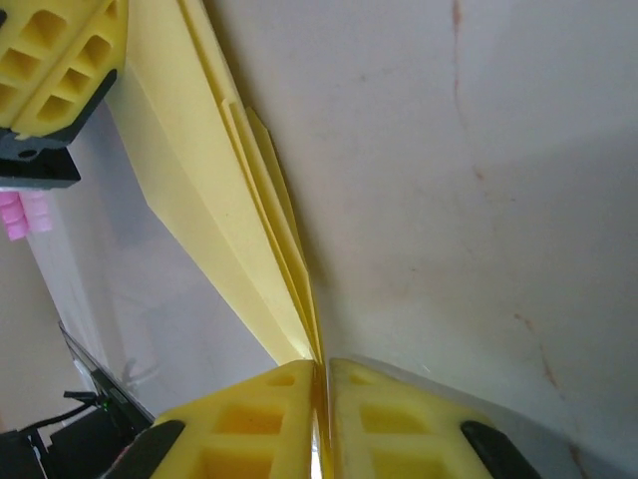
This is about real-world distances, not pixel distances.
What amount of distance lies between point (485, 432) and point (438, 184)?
4.0 cm

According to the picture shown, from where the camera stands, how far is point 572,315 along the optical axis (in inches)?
2.25

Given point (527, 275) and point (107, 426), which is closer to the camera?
point (527, 275)

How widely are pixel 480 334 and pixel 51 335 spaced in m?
0.726

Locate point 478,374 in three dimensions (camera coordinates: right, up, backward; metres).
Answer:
(0.030, -0.025, -0.073)

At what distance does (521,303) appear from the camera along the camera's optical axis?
62mm

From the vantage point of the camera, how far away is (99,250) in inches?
10.27

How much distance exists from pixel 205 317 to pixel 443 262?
11.9cm

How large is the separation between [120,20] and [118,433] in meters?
0.388

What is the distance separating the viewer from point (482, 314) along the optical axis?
0.068 metres

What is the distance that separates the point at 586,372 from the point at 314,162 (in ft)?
0.202

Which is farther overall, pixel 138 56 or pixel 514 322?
pixel 138 56

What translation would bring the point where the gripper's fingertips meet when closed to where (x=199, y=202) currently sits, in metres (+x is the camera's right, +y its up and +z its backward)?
(-0.039, 0.046, -0.033)

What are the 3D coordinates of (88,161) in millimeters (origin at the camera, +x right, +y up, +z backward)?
(-126, 43, -214)

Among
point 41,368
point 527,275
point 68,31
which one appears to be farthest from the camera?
point 41,368

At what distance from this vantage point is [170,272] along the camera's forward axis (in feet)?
0.574

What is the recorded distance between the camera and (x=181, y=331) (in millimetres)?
192

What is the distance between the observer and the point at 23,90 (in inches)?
4.37

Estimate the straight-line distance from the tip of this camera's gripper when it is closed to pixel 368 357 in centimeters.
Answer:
1.2

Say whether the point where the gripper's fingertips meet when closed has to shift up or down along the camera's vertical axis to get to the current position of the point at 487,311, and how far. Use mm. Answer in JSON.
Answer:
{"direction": "up", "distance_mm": 21}

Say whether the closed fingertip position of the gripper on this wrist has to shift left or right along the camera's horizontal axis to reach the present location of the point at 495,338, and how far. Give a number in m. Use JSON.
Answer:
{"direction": "right", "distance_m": 0.030}

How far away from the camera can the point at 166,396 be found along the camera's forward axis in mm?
261

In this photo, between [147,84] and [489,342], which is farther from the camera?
[147,84]

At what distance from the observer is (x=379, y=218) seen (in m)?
0.077

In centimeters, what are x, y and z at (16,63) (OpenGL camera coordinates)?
(-8.2, 4.8, -10.6)

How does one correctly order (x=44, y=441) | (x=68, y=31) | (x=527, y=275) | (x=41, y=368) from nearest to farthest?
(x=527, y=275)
(x=68, y=31)
(x=44, y=441)
(x=41, y=368)

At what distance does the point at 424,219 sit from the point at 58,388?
75.8cm
